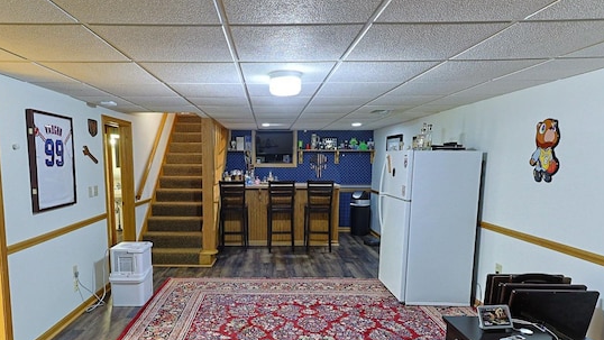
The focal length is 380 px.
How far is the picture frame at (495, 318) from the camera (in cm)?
209.4
